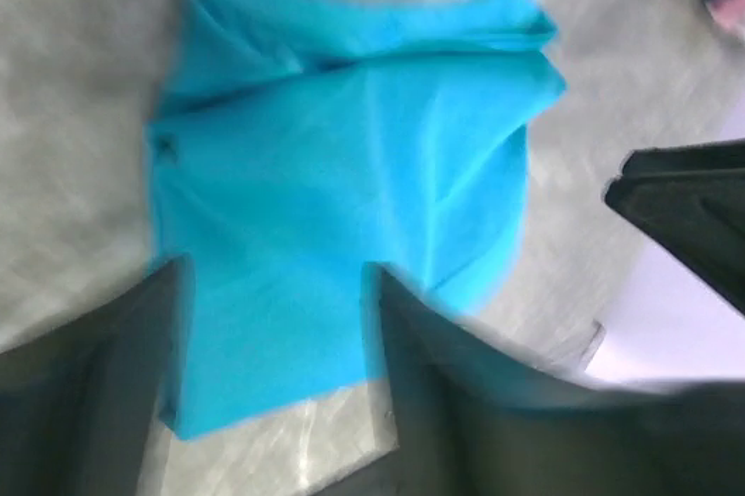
1. what sideways move puts the gripper in line with the fabric at (333, 133)?
Right by 1.9cm.
2. If the hand keeps moving straight where it points, how far until the fingertips are level with the fabric at (333, 133)?
8.1cm.
